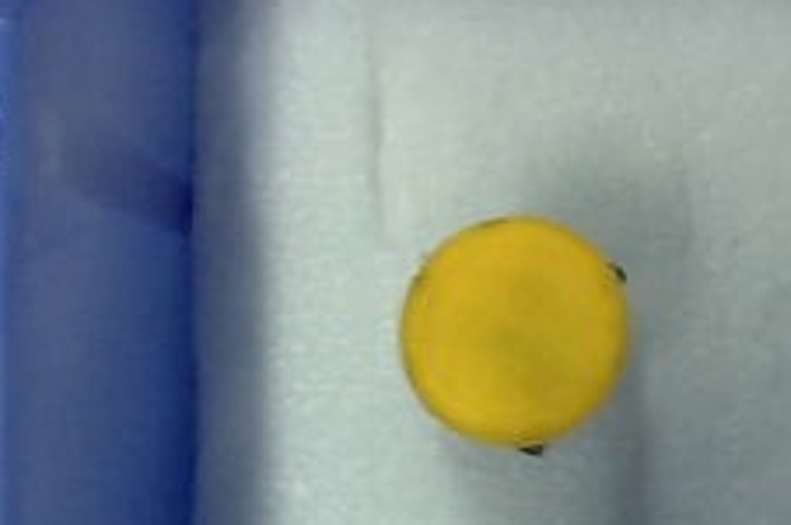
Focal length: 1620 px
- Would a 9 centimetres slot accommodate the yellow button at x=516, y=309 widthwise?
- yes
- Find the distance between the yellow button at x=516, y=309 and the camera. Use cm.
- 27 centimetres
